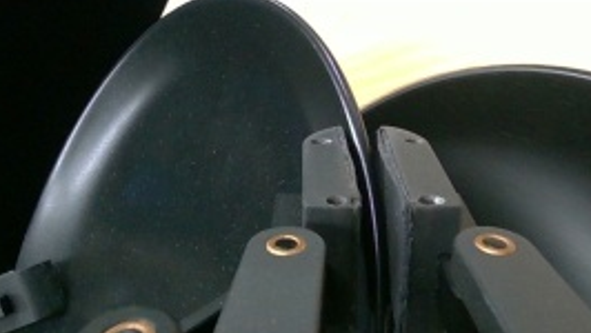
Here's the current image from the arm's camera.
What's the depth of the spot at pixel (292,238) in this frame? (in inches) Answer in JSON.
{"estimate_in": 2.8}

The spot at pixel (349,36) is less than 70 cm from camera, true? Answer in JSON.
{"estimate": true}

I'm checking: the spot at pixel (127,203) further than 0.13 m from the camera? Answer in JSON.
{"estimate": true}

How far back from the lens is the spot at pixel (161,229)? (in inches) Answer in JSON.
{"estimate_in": 7.9}

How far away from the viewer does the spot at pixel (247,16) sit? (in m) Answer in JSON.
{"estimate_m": 0.165}

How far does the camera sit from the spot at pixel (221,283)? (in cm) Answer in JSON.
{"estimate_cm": 16.7}

